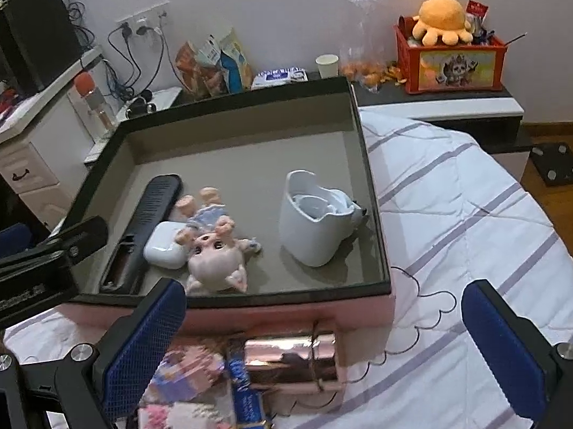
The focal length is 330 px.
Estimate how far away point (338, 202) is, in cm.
23.8
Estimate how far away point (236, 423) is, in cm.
15.9
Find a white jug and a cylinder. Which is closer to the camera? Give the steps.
White jug: at (315, 221), depth: about 21.0 cm
Cylinder: at (291, 363), depth: about 16.0 cm
Comparison: 16.0 < 21.0
Closer to the camera: cylinder
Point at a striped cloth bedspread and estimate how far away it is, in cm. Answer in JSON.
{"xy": [462, 197], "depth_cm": 26.6}
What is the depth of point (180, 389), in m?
0.16
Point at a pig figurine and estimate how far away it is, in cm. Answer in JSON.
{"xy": [216, 251], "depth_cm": 22.2}
